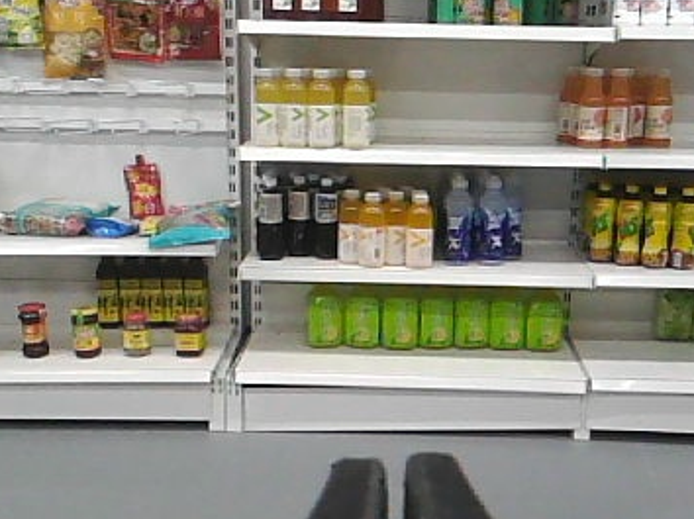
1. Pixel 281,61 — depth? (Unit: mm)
2368 millimetres.
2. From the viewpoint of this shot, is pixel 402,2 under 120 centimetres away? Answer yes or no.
No.
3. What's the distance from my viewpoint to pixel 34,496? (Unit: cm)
201.1 centimetres.
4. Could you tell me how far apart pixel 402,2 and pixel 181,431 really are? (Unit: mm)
1148 millimetres.
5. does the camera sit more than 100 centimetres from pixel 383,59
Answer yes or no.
Yes.
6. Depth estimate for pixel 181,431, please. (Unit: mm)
2263 millimetres.
